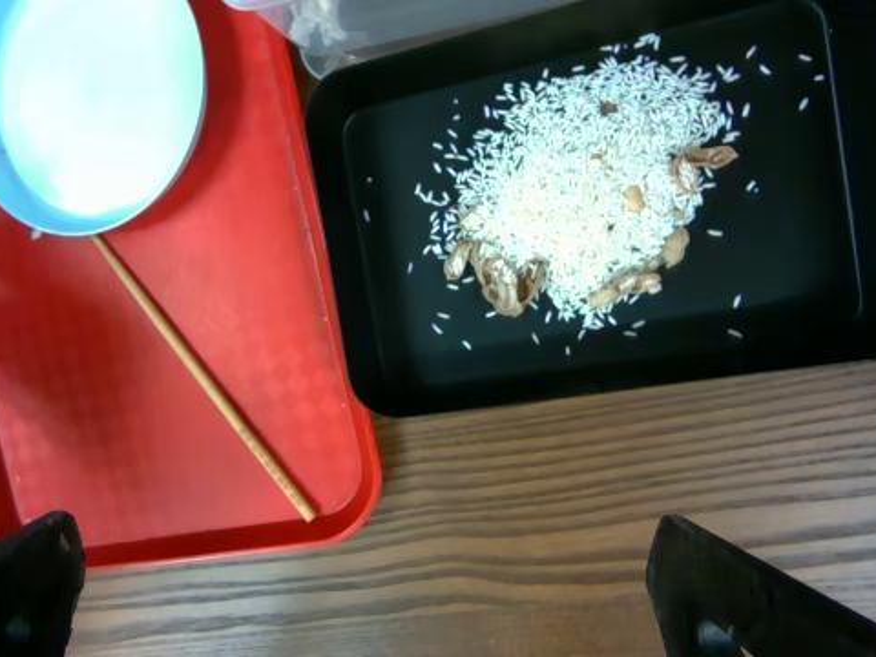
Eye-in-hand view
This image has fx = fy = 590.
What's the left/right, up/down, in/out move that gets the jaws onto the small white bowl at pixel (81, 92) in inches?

left 7.4 inches / up 2.0 inches / forward 13.5 inches

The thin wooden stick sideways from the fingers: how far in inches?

left 5.5 inches

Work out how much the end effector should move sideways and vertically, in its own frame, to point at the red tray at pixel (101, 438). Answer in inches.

left 7.3 inches / down 6.7 inches

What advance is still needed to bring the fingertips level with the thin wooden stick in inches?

11.2 inches

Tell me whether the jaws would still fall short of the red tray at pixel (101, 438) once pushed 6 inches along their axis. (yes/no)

yes

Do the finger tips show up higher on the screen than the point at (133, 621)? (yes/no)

yes

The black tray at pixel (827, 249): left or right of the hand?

right

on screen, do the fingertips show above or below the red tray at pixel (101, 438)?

below

